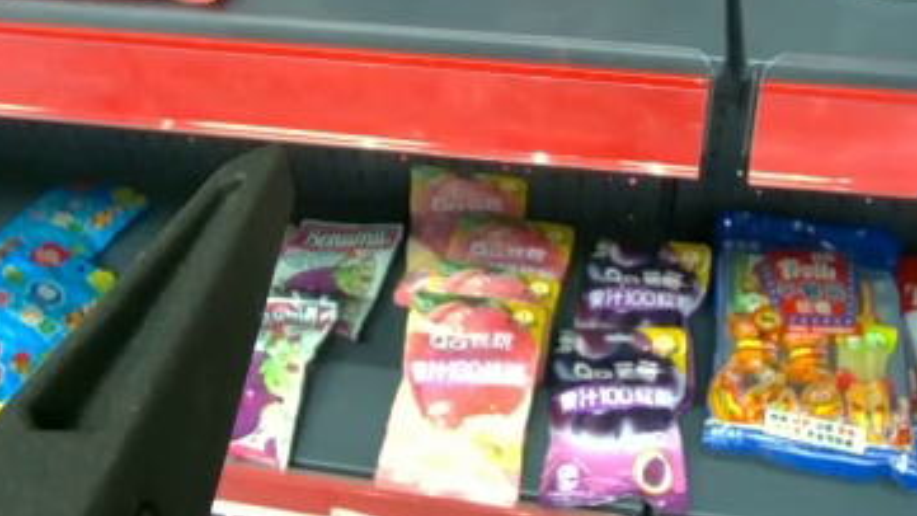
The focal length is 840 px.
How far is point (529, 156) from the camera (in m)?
0.336
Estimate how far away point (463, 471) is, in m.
0.639
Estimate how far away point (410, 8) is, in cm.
35.2
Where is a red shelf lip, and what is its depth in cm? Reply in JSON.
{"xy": [605, 120], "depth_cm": 33.3}
